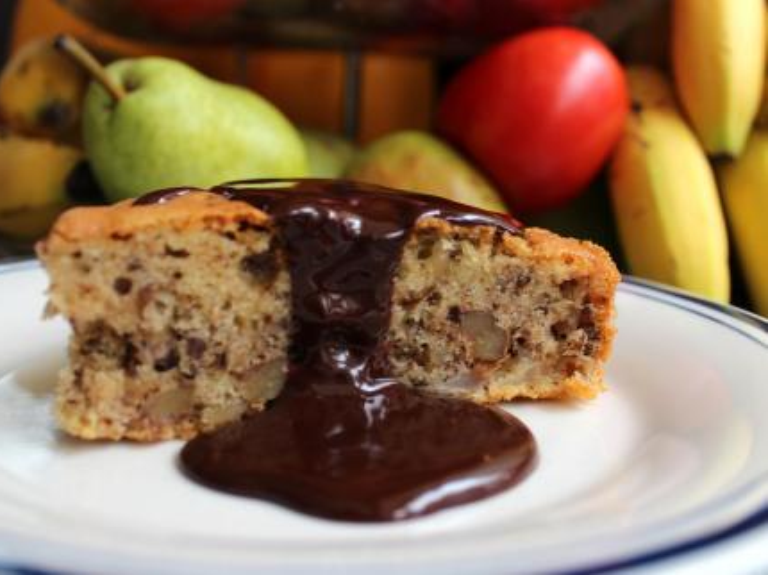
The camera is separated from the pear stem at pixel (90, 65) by 46 cm.
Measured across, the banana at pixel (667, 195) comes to 3 cm.
